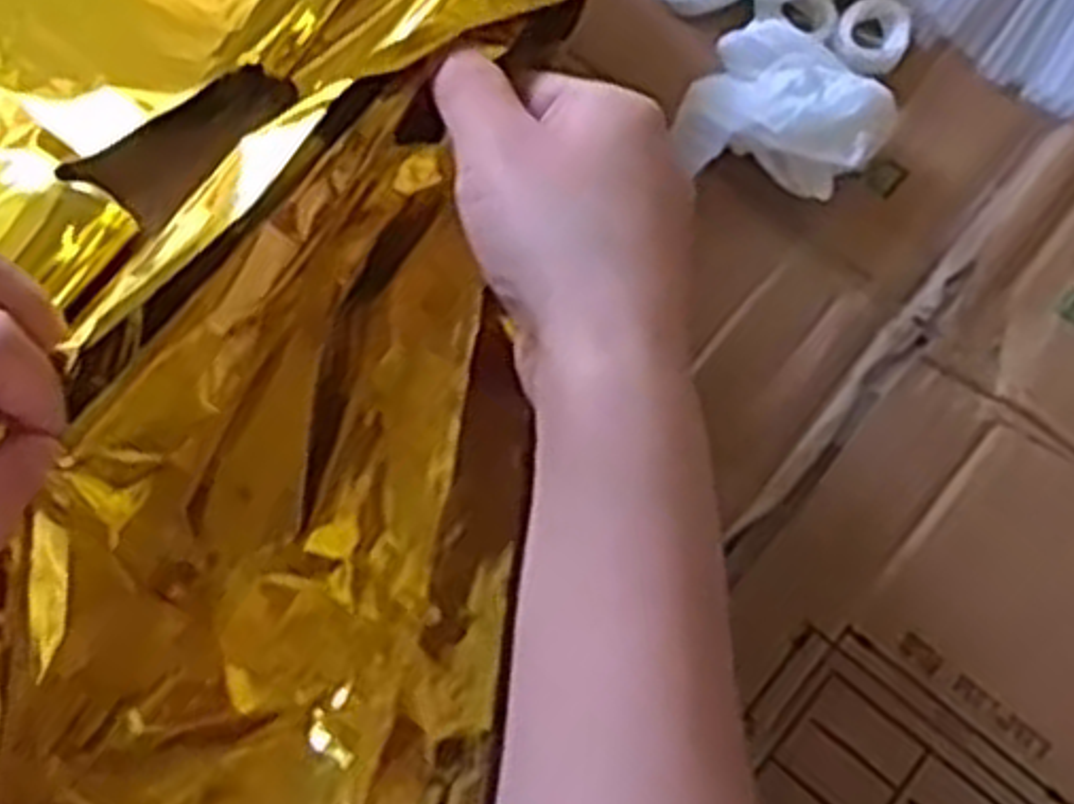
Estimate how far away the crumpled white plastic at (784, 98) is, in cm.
46.1
